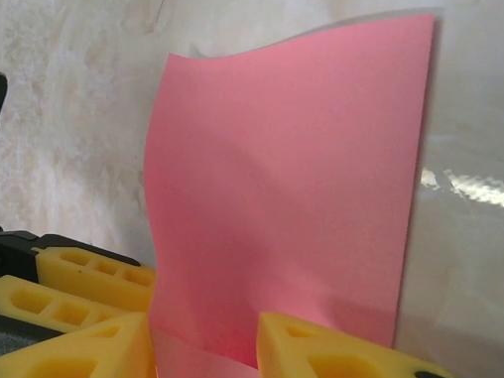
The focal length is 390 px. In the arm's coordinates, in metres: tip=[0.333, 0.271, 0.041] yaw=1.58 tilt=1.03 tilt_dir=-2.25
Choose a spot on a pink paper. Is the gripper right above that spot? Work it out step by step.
Pink paper: at (282, 146)
Spot straight below the gripper: (289, 312)
Error right in the picture ≈ 0.001 m
Error up in the picture ≈ 0.048 m
Picture right, in the arm's axes = (cos(yaw), sin(yaw)) = (cos(1.58), sin(1.58)) = (-0.009, 1.000)
Picture up, in the arm's axes = (-sin(yaw), cos(yaw)) = (-1.000, -0.009)
Move = error right × picture right + error up × picture up = 0.001 × (-0.009, 1.000) + 0.048 × (-1.000, -0.009) = (-0.048, 0.001) m
Goal = tip + move = (0.333, 0.271) + (-0.048, 0.001) = (0.285, 0.272) m
Distance to move = √((-0.048)² + 0.001²) = 0.048 m
Lined up (within 0.02 m)? 0.048 ≥ 0.02, so no
